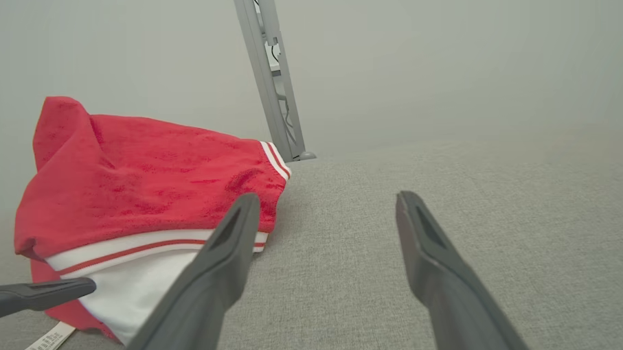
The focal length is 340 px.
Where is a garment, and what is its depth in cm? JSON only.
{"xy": [135, 186], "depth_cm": 24.5}
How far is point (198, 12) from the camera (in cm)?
65.0
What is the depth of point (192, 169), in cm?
28.6
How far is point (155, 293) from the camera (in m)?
0.223
